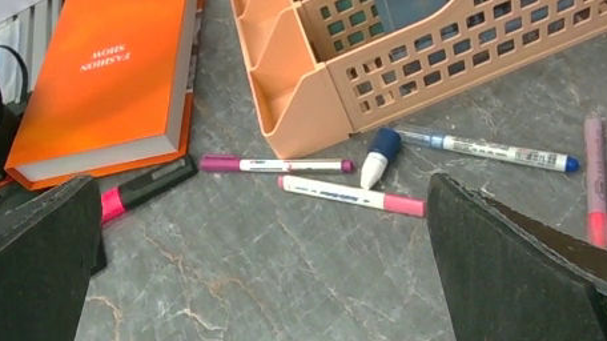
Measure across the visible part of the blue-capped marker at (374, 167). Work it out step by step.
True size: about 5.2 cm
Opposite edges: (364, 188), (393, 130)
Size in pixels = sqrt((393 - 364)^2 + (188 - 130)^2) = 65 px
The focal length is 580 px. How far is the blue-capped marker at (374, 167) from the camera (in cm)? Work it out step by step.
Distance = focal length * true size / size in pixels = 580 * 5.2 / 65 = 46.4 cm
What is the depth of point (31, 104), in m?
0.606
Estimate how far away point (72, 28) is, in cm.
67.3
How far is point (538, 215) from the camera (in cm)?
39.2
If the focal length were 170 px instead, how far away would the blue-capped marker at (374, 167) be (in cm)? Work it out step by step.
Distance = focal length * true size / size in pixels = 170 * 5.2 / 65 = 13.6 cm
